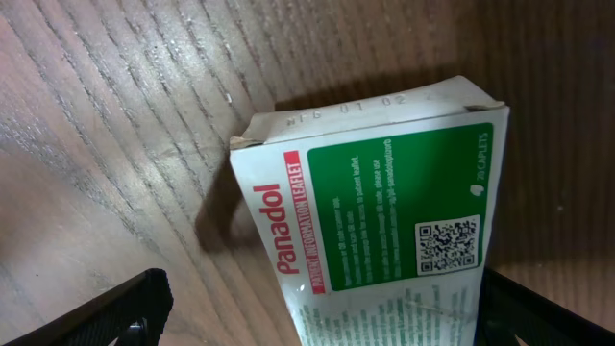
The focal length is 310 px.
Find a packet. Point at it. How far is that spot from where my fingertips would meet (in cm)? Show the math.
Where the fingertips would meet: at (305, 284), depth ≈ 9.5 cm
Packet: at (368, 173), depth ≈ 6.1 cm
Ahead = object depth - fingertip depth = 6.1 - 9.5 = -3.4 cm
Right of the fingertips ≈ 1.3 cm
Down from the fingertips ≈ -3.4 cm
Total distance = sqrt(ahead^2 + right^2 + down^2) = sqrt((-3.4)^2 + 1.3^2 + (-3.4)^2) = 5.0 cm
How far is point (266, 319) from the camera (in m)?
0.125
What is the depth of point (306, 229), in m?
0.066
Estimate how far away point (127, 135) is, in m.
0.092
